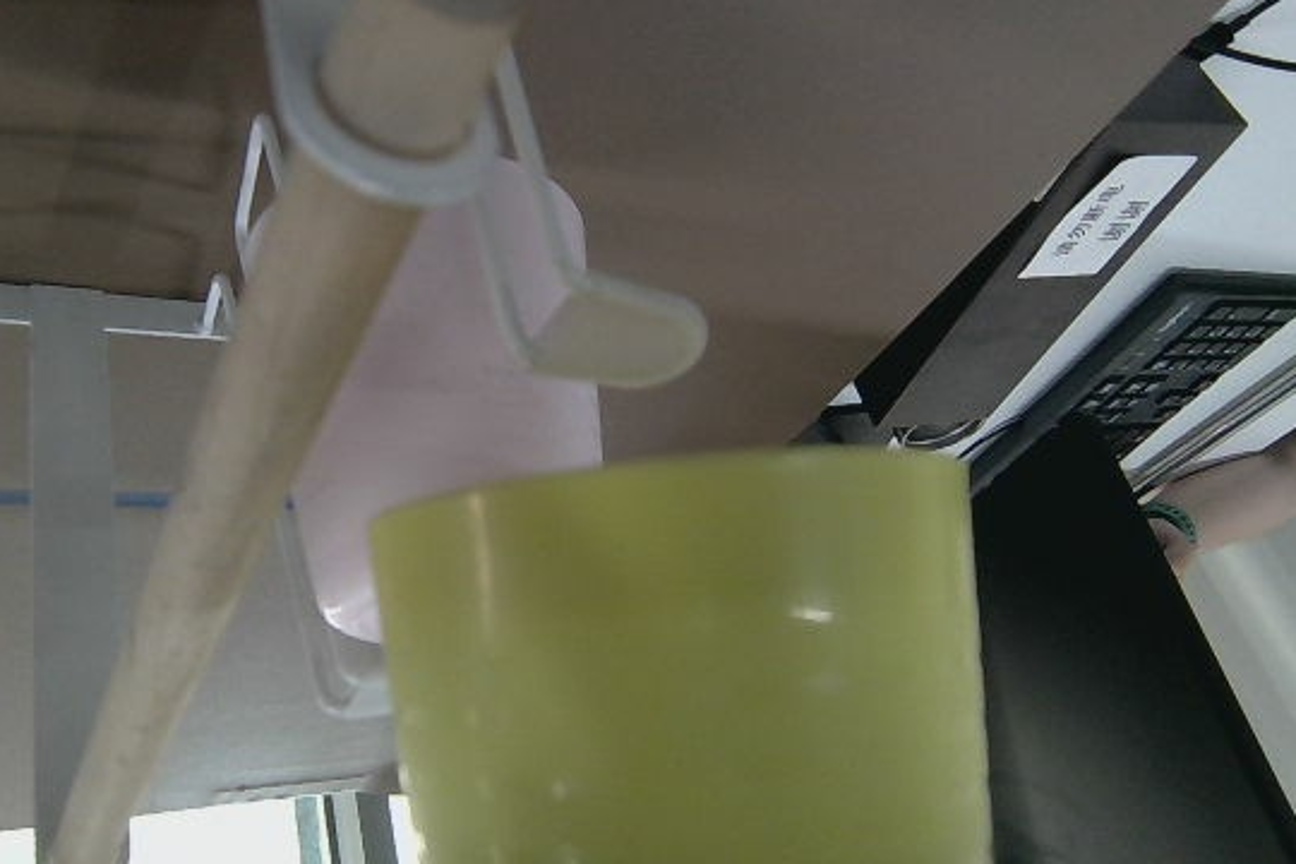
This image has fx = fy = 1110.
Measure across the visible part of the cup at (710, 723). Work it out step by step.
True size: about 6.7 cm
Edges: (400, 741), (980, 708)
Size in pixels = sqrt((980 - 400)^2 + (741 - 708)^2) = 581 px
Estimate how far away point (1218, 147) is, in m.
0.50
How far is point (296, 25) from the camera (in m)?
0.10
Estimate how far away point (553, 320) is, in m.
0.15
